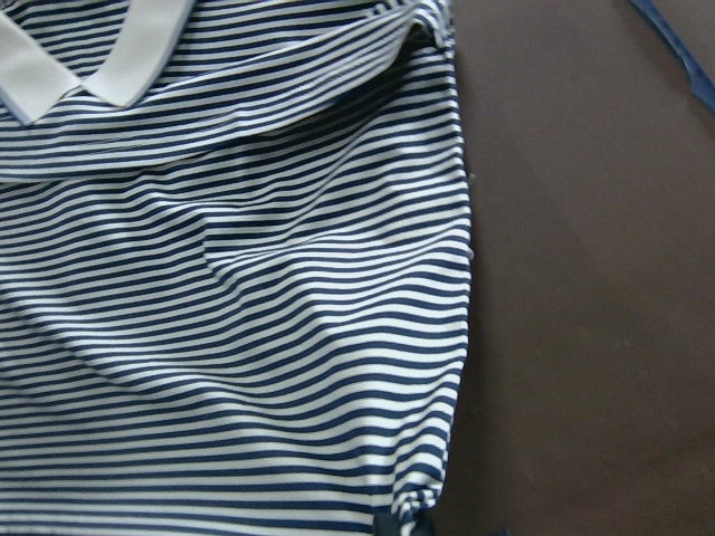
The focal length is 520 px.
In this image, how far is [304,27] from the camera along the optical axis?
0.904 feet

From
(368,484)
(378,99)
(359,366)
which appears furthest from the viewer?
(378,99)

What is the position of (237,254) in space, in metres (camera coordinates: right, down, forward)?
(-0.065, -0.007, 0.278)

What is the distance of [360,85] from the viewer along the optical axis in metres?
0.265

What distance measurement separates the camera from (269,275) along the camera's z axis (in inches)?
10.38

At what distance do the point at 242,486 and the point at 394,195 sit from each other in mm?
152

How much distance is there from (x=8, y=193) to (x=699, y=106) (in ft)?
1.250

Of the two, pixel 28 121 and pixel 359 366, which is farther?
pixel 28 121

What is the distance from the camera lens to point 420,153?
0.254 m

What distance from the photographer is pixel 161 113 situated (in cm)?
29.4

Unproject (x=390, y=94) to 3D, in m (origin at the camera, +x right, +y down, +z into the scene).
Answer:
(0.016, -0.088, 0.264)

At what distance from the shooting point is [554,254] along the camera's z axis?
0.791 ft

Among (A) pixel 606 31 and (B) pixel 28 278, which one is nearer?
(A) pixel 606 31

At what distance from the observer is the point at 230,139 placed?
0.286 meters

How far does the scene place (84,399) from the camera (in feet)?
0.937

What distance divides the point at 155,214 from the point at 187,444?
5.02 inches

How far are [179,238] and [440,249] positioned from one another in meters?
0.147

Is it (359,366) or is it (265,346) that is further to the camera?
(265,346)

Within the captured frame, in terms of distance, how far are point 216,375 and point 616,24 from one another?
0.836ft

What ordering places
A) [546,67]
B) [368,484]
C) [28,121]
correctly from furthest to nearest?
[28,121]
[546,67]
[368,484]

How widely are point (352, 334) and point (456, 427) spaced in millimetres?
74

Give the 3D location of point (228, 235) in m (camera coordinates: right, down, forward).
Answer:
(-0.071, -0.017, 0.282)

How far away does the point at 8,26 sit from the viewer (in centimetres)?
31.7
